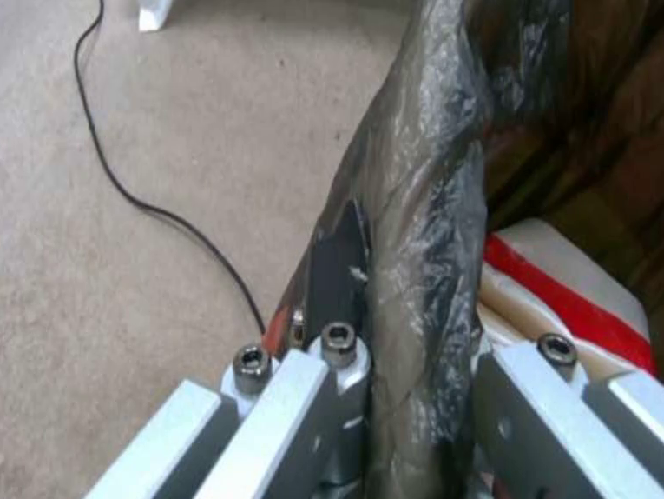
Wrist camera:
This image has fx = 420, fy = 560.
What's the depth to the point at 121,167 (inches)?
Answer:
Its depth is about 25.6 inches.
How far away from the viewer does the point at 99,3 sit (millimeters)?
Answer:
It's 833 millimeters away.
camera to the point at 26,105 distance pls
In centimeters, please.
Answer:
Somewhere near 72.9 centimeters.
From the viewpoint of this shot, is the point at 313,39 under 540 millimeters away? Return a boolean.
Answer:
False
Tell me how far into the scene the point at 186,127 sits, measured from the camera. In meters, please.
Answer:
It's about 0.673 meters away.
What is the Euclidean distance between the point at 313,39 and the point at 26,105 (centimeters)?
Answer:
It comes to 52.4 centimeters.
